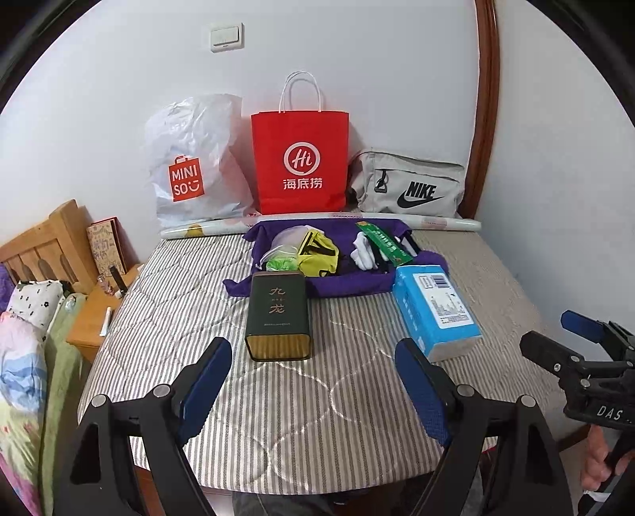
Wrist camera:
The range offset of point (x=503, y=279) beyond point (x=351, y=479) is 26.5 centimetres.
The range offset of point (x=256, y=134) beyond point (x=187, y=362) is 18.1 centimetres.
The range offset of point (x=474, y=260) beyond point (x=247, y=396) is 23.7 centimetres.
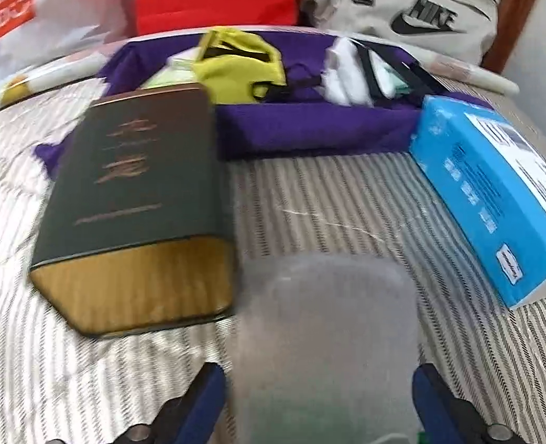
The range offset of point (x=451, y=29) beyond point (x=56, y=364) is 27.3 centimetres.
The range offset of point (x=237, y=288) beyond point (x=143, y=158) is 3.5 centimetres.
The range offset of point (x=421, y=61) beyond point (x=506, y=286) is 24.7 centimetres.
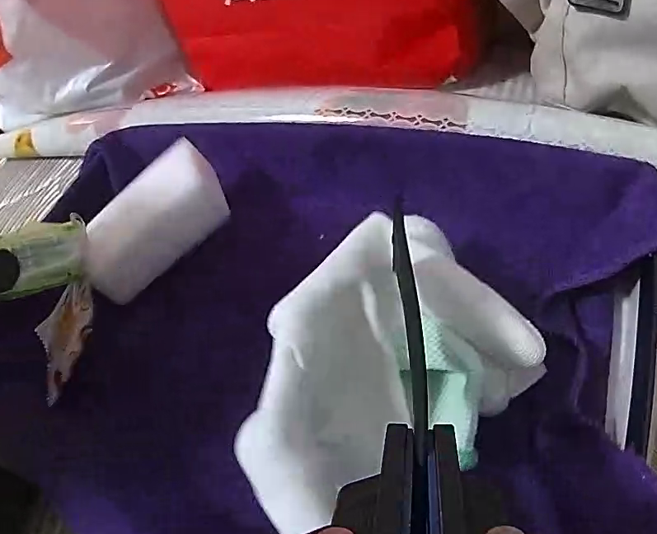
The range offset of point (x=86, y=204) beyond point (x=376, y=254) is 14.9 centimetres.
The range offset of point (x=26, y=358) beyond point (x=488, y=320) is 11.1 centimetres.
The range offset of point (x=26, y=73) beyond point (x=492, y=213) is 13.9 centimetres.
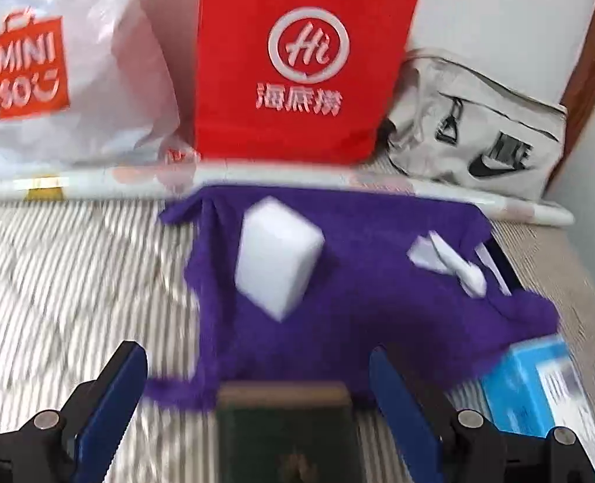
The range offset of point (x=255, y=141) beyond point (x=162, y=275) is 11.4 centimetres.
